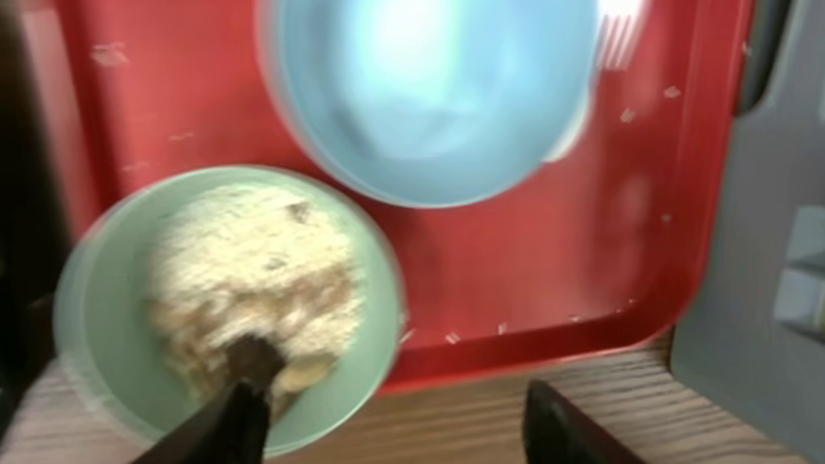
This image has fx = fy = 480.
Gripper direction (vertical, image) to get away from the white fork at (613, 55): down.
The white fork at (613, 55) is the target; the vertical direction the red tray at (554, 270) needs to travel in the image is up.
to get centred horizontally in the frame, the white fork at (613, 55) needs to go left.
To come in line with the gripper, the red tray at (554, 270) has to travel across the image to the left.
